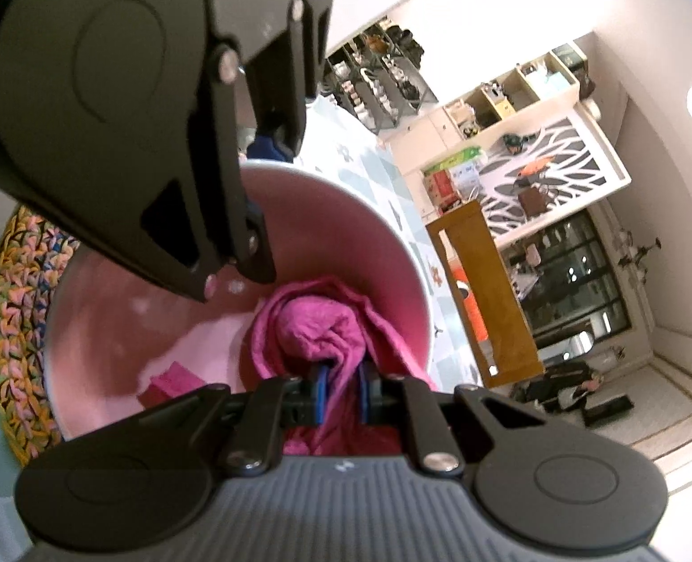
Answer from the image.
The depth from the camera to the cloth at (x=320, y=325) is 13.0cm.
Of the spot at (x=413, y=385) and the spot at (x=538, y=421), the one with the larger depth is the spot at (x=413, y=385).
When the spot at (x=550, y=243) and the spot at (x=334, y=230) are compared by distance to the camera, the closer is the spot at (x=334, y=230).
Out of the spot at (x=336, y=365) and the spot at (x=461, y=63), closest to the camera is the spot at (x=336, y=365).
